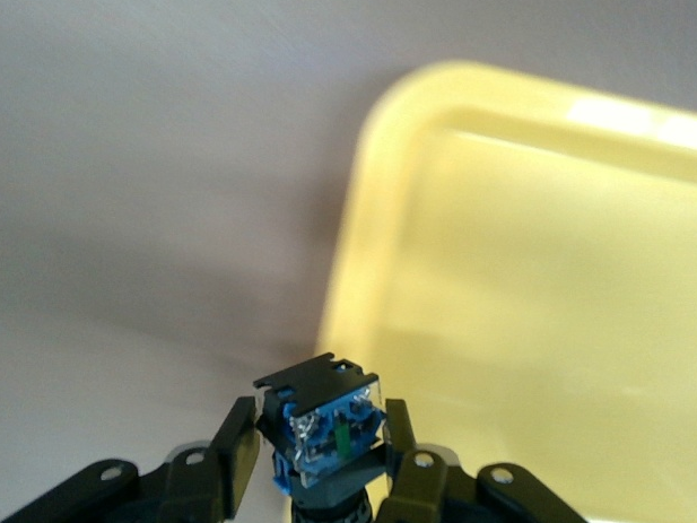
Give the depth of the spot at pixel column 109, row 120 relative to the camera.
about 19 centimeters

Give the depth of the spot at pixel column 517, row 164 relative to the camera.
about 19 centimeters

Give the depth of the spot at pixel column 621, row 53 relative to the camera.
about 17 centimeters

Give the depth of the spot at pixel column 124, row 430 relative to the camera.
about 24 centimeters

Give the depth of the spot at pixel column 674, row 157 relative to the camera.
about 18 centimeters

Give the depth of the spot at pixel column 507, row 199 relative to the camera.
about 20 centimeters

